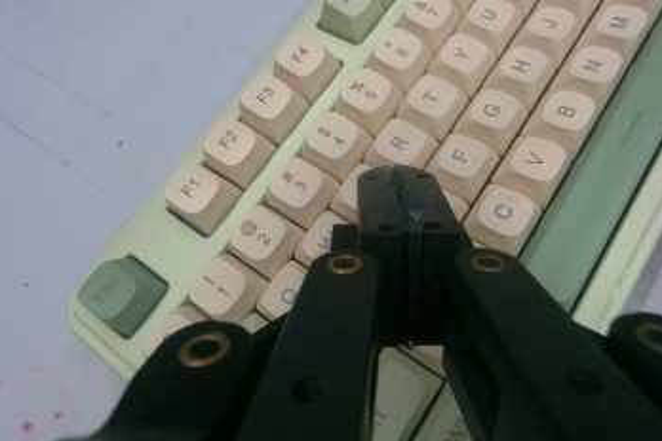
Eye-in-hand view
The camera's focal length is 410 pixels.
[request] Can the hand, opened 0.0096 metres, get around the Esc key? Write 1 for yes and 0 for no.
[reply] 0
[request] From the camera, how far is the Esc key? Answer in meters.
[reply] 0.119 metres
